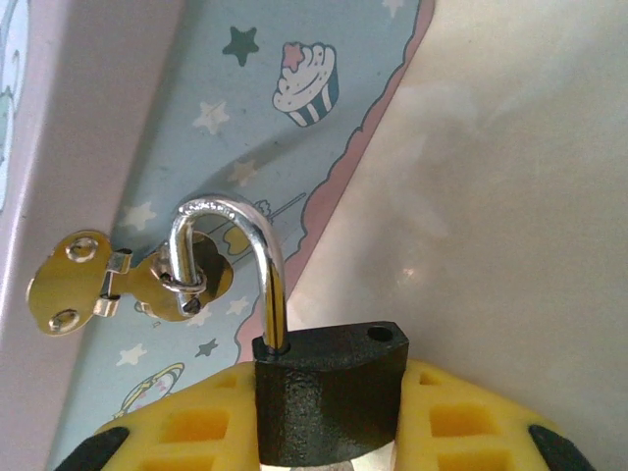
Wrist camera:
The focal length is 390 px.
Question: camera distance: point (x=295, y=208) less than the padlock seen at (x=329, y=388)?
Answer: Nope

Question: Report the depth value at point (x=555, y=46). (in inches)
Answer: The depth is 3.1 in.

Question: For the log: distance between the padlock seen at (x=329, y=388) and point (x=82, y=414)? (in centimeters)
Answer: I'd say 6.9 cm.

